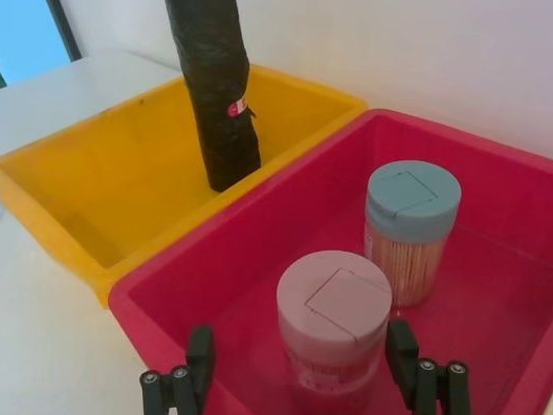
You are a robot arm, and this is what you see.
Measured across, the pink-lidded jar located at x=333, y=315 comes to 4.6 centimetres.
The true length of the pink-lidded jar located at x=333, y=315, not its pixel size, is 6.6 centimetres.
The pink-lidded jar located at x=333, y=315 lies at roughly 17.2 centimetres from the camera.
